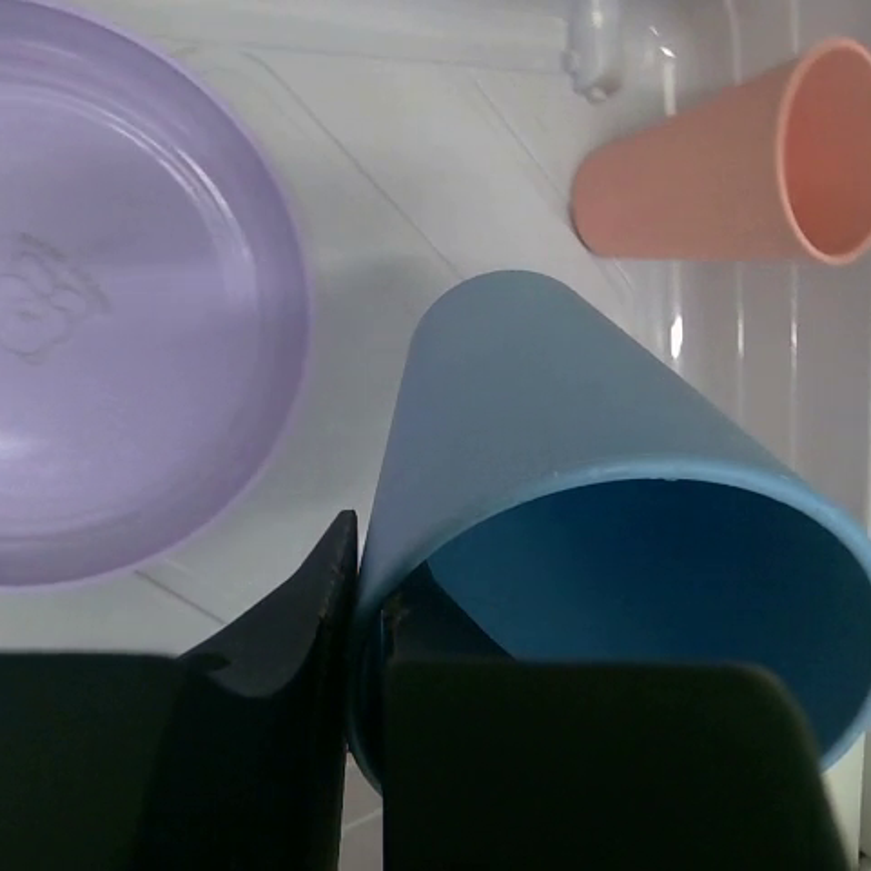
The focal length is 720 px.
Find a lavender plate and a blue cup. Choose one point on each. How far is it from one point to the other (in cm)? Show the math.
Lavender plate: at (66, 294), depth ≈ 26.3 cm
Blue cup: at (590, 508), depth ≈ 18.7 cm
Gap in the image plane ≈ 18.9 cm
Depth gap = 26.3 - 18.7 = 7.6 cm
Total distance = sqrt(gap in the image plane^2 + depth gap^2) = sqrt(18.9^2 + 7.6^2) = 20.4 cm
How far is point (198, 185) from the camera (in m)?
0.28
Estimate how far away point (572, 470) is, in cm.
9.4
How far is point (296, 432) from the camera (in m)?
0.32
